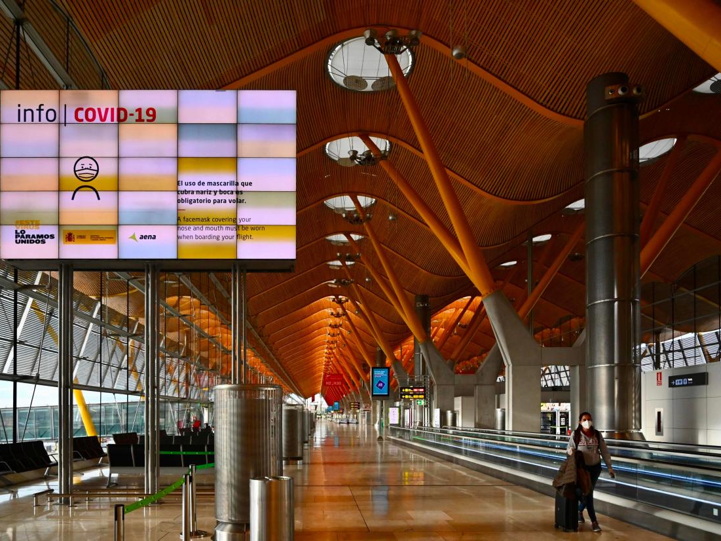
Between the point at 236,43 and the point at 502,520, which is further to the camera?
the point at 236,43

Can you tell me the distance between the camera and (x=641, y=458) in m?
11.2

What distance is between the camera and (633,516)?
10.7 meters

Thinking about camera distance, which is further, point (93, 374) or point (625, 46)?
point (93, 374)

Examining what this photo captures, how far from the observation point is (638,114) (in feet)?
60.4

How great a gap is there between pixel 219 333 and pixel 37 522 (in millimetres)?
36193

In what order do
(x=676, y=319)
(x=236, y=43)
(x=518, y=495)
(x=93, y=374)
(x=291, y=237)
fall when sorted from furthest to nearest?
1. (x=676, y=319)
2. (x=93, y=374)
3. (x=236, y=43)
4. (x=518, y=495)
5. (x=291, y=237)

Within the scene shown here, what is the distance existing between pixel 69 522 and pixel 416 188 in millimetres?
24955

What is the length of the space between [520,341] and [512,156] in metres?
7.32

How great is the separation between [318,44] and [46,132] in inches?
446

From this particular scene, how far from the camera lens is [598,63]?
2051 cm

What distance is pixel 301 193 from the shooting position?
117 feet

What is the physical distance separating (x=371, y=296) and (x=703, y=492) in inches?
2079

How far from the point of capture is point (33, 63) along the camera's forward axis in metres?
15.7

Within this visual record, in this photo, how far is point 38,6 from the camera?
15125 mm

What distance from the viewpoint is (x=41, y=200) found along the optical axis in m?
11.5

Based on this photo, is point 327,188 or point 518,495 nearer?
point 518,495

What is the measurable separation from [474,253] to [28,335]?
41.5ft

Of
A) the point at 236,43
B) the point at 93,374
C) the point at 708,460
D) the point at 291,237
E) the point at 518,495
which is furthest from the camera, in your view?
the point at 93,374

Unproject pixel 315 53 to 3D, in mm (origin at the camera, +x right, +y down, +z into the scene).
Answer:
(-1348, -6576, 23473)

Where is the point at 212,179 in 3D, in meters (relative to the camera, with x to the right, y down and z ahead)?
(-2.20, -1.35, 11.55)

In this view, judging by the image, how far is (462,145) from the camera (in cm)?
2826

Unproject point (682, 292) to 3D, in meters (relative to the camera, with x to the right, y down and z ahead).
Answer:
(17.73, 1.21, 42.45)
